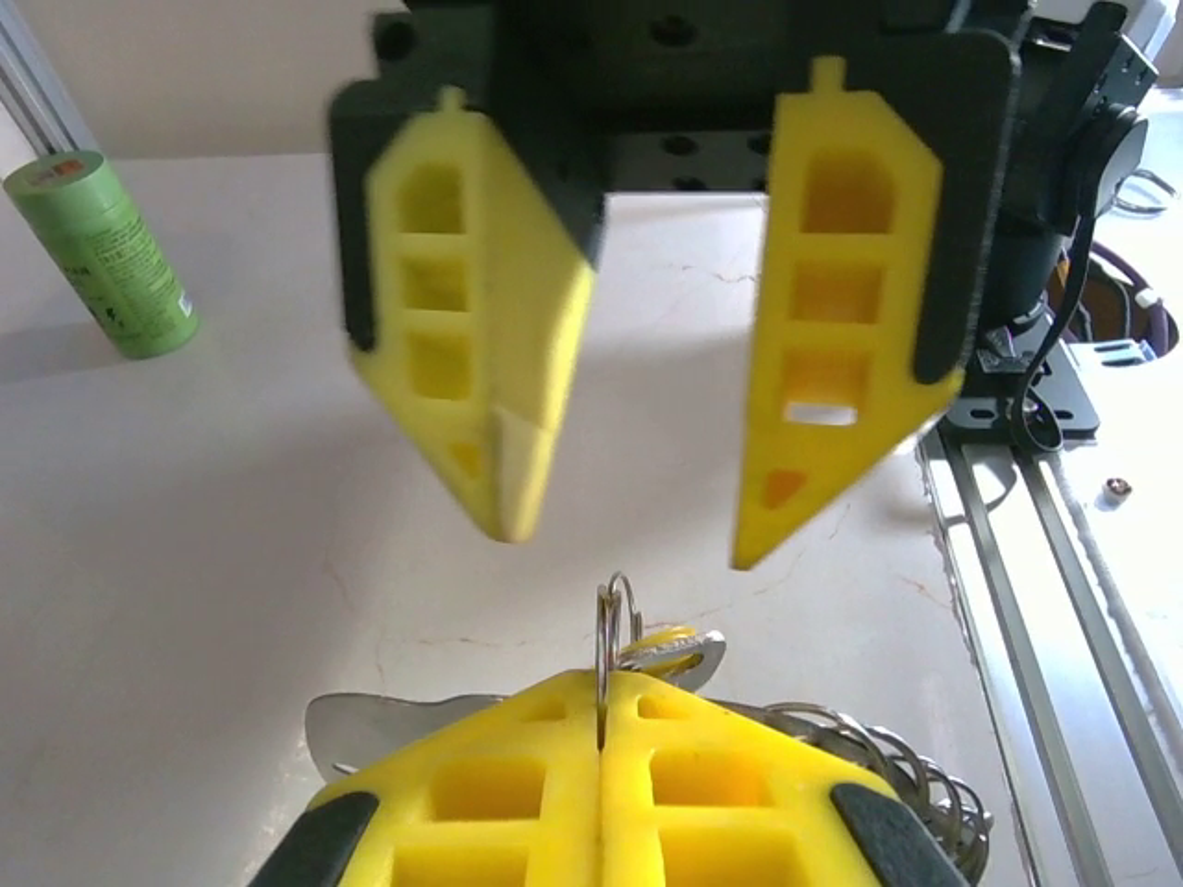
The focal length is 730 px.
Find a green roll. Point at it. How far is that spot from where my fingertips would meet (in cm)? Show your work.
Where the fingertips would meet: at (604, 712), depth ≈ 9.4 cm
Green roll: at (71, 198), depth ≈ 36.3 cm
Ahead = object depth − fingertip depth = 36.3 − 9.4 = 26.9 cm
Right of the fingertips ≈ -26.5 cm
Down from the fingertips ≈ -15.8 cm
Straight-line distance = √(ahead² + right² + down²) = √(26.9² + (-26.5)² + (-15.8)²) = 40.9 cm
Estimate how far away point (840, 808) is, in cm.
6.2
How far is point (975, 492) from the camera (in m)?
0.319
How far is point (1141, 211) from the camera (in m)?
0.452
